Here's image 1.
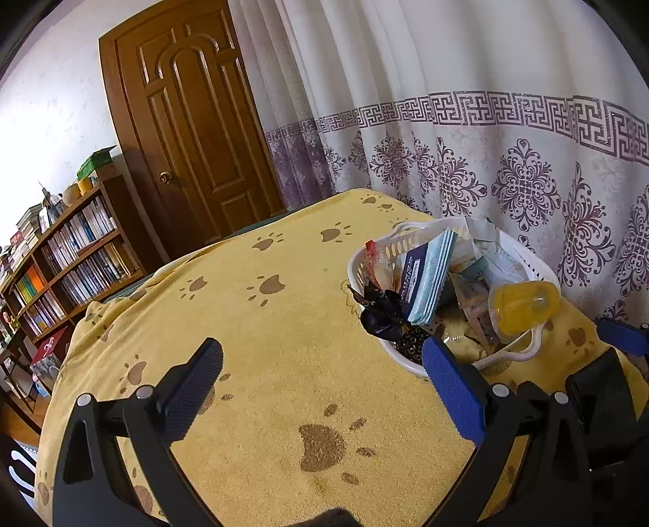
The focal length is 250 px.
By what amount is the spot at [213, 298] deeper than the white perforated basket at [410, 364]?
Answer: 0.238 metres
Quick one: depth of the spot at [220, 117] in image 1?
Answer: 1.060 metres
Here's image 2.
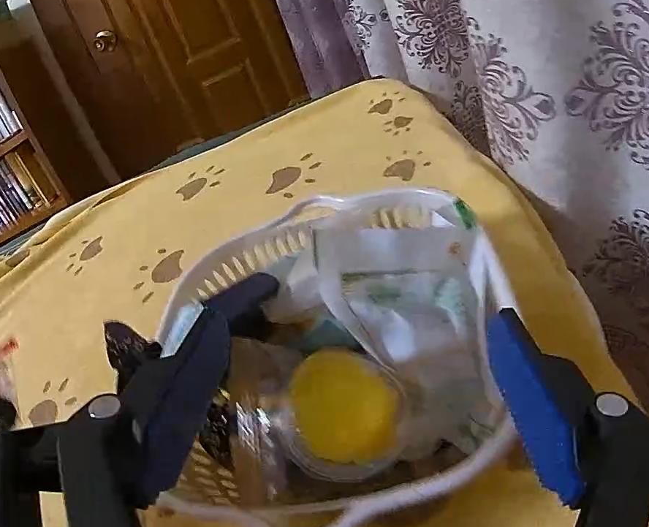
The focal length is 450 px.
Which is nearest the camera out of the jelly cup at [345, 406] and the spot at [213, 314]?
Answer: the spot at [213, 314]
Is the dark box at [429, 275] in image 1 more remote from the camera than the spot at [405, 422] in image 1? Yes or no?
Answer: no
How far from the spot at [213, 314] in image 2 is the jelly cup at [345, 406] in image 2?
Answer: 0.059 metres
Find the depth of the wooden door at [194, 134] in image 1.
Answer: 1.055 metres
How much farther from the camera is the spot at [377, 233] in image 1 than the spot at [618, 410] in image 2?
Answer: 0.330 metres
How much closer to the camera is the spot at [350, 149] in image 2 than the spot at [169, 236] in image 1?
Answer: 0.817 metres
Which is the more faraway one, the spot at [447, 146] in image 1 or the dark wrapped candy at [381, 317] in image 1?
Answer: the spot at [447, 146] in image 1
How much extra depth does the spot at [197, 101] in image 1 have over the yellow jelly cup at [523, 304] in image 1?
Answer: 0.849 metres
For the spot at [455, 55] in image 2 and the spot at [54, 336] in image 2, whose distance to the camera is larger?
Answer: the spot at [455, 55] in image 2
